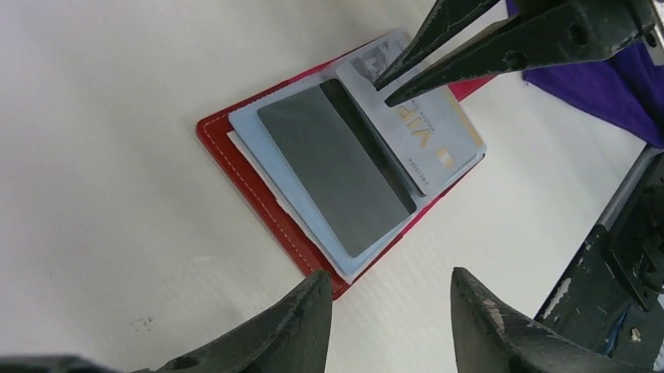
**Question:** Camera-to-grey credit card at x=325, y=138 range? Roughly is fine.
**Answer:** ~22 cm

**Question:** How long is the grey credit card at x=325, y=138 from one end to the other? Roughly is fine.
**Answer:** ~8 cm

